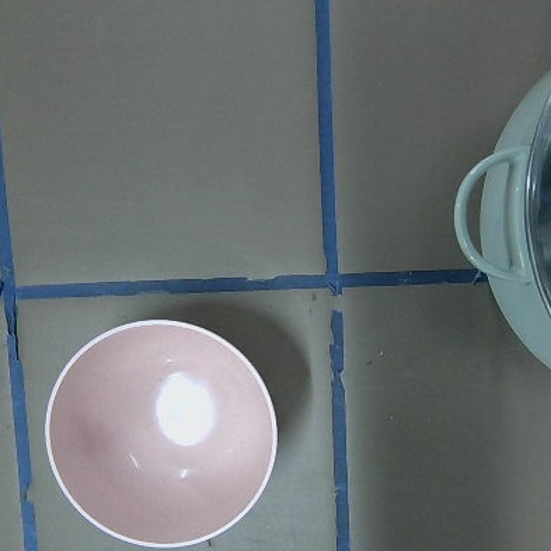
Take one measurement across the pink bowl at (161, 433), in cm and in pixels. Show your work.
Physical size ≈ 14.7 cm
Edge pixels: (161, 320), (161, 546)
Apparent size = 546 − 320 = 226 px
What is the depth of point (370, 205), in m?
0.463
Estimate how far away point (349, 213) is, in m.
0.464
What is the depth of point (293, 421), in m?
0.481
